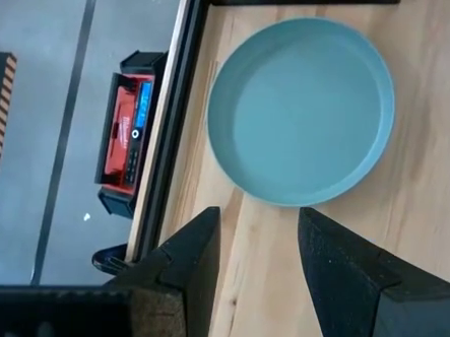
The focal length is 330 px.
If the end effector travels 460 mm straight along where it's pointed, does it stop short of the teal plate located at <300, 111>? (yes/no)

no

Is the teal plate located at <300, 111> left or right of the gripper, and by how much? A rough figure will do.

Should be 0.06 m right.

